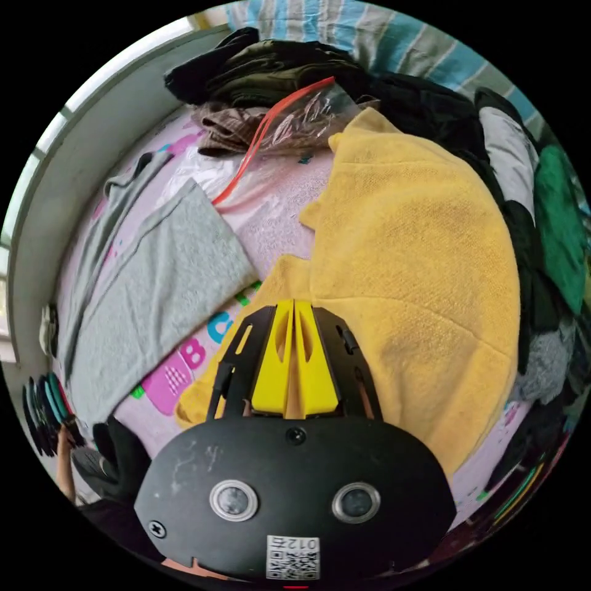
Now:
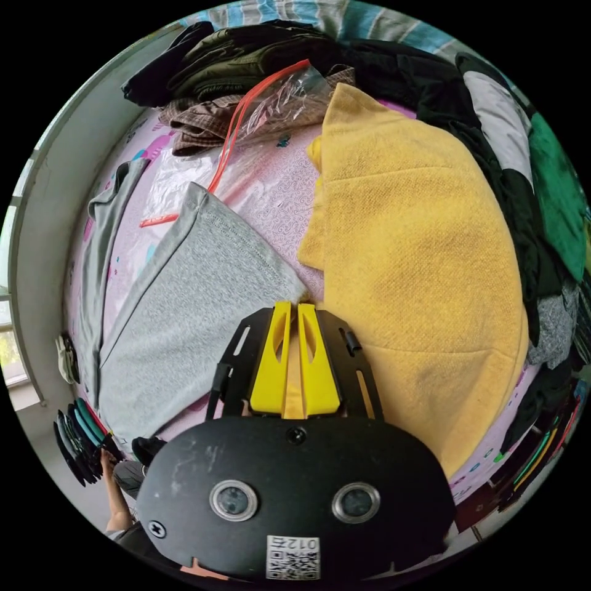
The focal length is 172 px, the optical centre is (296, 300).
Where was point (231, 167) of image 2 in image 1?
[251, 174]
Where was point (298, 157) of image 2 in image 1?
[317, 175]
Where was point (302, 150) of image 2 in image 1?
[322, 170]
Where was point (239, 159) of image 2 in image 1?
[260, 167]
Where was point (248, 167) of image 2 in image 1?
[267, 177]
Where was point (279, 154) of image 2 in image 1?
[299, 170]
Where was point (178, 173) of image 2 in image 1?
[199, 172]
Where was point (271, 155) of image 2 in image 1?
[292, 169]
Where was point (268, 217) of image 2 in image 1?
[279, 226]
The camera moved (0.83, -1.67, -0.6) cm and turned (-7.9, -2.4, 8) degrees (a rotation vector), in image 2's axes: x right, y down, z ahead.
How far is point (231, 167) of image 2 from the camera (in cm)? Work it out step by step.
Match in image 1: (251, 174)
Lens distortion: too large to triangulate
Estimated depth ≈ 23.1 cm
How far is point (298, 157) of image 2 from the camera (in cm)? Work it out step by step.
Match in image 1: (317, 175)
Lens distortion: too large to triangulate
Estimated depth ≈ 21.5 cm
